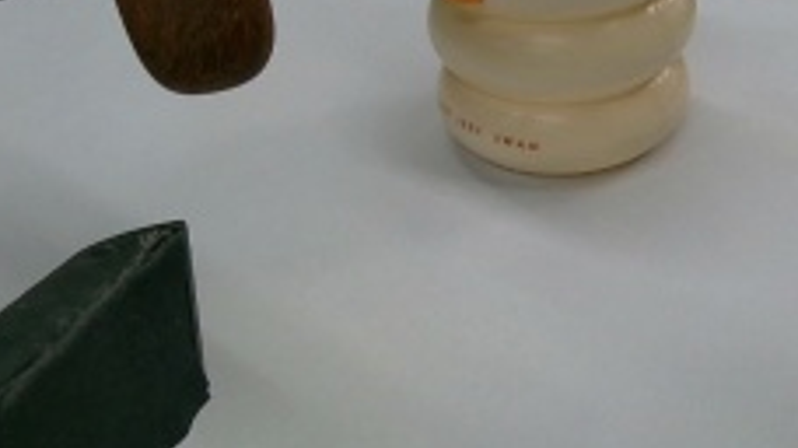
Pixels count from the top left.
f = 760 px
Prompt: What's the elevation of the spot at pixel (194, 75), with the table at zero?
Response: 10.7 centimeters

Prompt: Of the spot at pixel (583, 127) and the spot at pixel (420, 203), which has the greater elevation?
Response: the spot at pixel (583, 127)

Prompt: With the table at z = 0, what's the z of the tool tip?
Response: 10.3 centimeters

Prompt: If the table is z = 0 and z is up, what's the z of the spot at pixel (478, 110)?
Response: 2.9 centimeters

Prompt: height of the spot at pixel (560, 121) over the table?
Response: 2.9 centimeters

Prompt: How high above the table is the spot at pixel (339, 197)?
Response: 0.0 centimeters

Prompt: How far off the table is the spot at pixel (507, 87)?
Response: 4.3 centimeters

